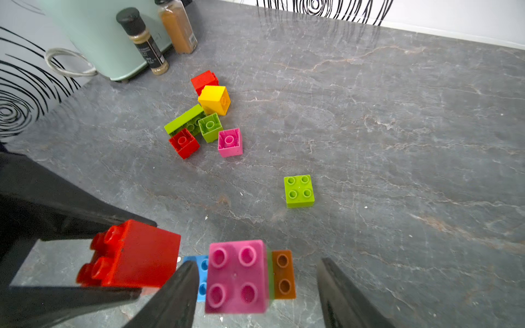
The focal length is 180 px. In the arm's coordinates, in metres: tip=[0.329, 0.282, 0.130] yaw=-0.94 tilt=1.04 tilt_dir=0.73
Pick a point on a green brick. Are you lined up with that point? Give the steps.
Green brick: pixel (298, 185)
Where the gripper would land if lowered straight down: (258, 268)
Gap right in the picture: about 0.033 m
Gap up in the picture: about 0.089 m
Picture right, in the arm's axes = (cos(yaw), sin(yaw)) = (cos(-0.94), sin(-0.94)) = (0.590, -0.808)
Picture up, in the arm's axes = (-sin(yaw), cos(yaw)) = (0.808, 0.590)
Move = gap right * picture right + gap up * picture up = 0.033 * (0.590, -0.808) + 0.089 * (0.808, 0.590) = (0.091, 0.026) m
Target = tip + move = (0.329, 0.282) + (0.091, 0.026) = (0.420, 0.308) m
Length of the move = sqrt(0.091^2 + 0.026^2) = 0.095 m
Lined up (within 0.02 m)? 0.095 >= 0.02, so no
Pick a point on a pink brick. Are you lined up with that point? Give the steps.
Pink brick: pixel (238, 293)
Where the gripper would land if lowered straight down: (258, 268)
Gap right in the picture: about -0.010 m
Gap up in the picture: about -0.010 m
Picture right, in the arm's axes = (cos(yaw), sin(yaw)) = (cos(-0.94), sin(-0.94)) = (0.590, -0.808)
Picture up, in the arm's axes = (-sin(yaw), cos(yaw)) = (0.808, 0.590)
Move = gap right * picture right + gap up * picture up = -0.010 * (0.590, -0.808) + (-0.010) * (0.808, 0.590) = (-0.014, 0.002) m
Target = tip + move = (0.329, 0.282) + (-0.014, 0.002) = (0.315, 0.284) m
Length of the move = sqrt((-0.014)^2 + 0.002^2) = 0.014 m
Lined up (within 0.02 m)? 0.014 < 0.02, so yes
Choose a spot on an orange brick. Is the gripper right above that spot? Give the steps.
Orange brick: pixel (281, 256)
Where the gripper would land if lowered straight down: (258, 268)
Gap right in the picture: about 0.011 m
Gap up in the picture: about 0.008 m
Picture right, in the arm's axes = (cos(yaw), sin(yaw)) = (cos(-0.94), sin(-0.94)) = (0.590, -0.808)
Picture up, in the arm's axes = (-sin(yaw), cos(yaw)) = (0.808, 0.590)
Move = gap right * picture right + gap up * picture up = 0.011 * (0.590, -0.808) + 0.008 * (0.808, 0.590) = (0.013, -0.004) m
Target = tip + move = (0.329, 0.282) + (0.013, -0.004) = (0.342, 0.278) m
Length of the move = sqrt(0.013^2 + (-0.004)^2) = 0.014 m
Lined up (within 0.02 m)? 0.014 < 0.02, so yes
